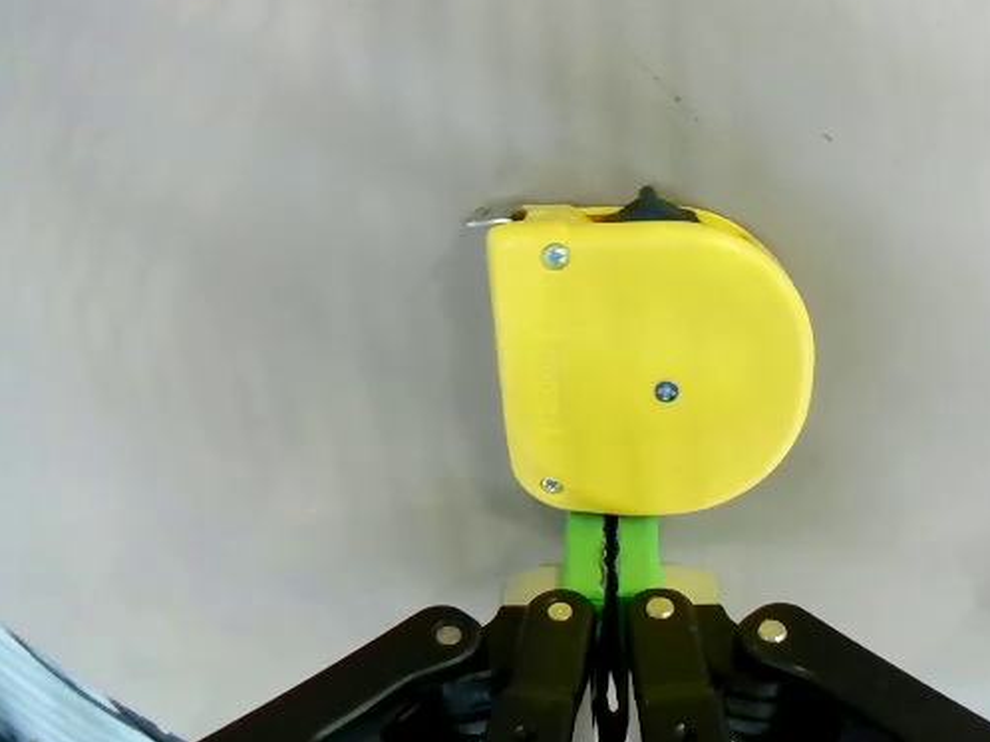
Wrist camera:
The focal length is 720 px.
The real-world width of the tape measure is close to fifty-one millimetres.
